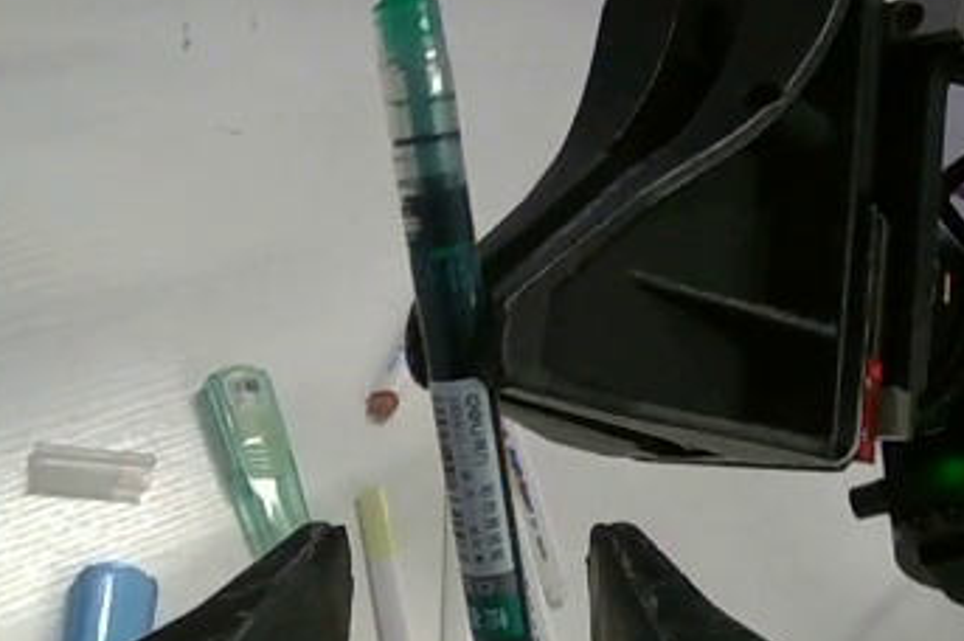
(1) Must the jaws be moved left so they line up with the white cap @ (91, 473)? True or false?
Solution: true
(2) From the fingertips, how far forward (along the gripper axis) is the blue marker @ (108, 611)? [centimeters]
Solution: 9.7 cm in the pointing direction.
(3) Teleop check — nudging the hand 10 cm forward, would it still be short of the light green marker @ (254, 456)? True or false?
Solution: true
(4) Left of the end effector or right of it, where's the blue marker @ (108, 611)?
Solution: That's left.
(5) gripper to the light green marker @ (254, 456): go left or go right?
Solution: Left!
